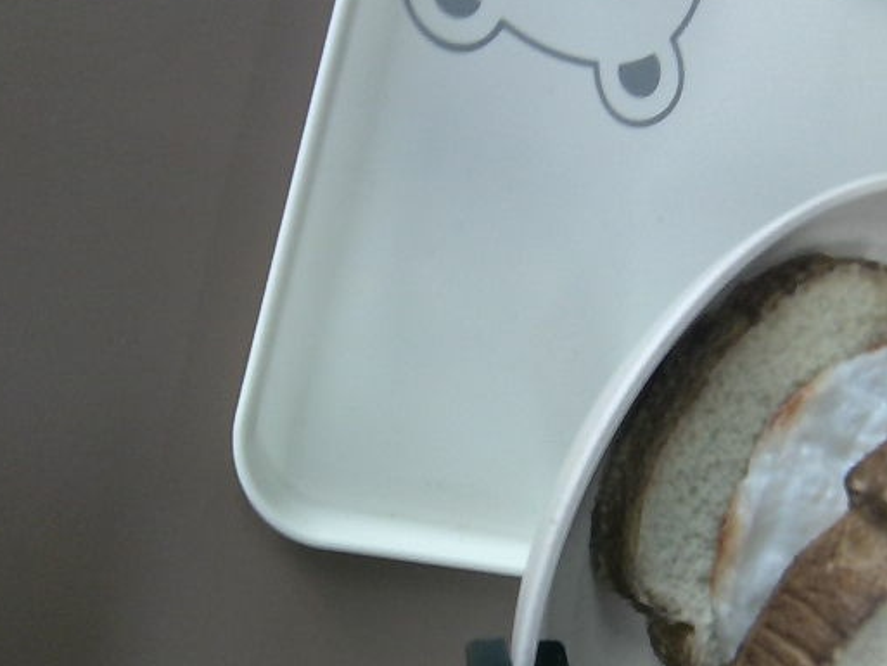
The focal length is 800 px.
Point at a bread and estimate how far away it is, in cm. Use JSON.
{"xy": [813, 312], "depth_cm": 18.6}
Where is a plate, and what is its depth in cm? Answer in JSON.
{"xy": [533, 161], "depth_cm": 26.4}
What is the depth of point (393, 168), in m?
0.248
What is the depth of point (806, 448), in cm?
18.6
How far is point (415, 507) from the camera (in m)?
0.265
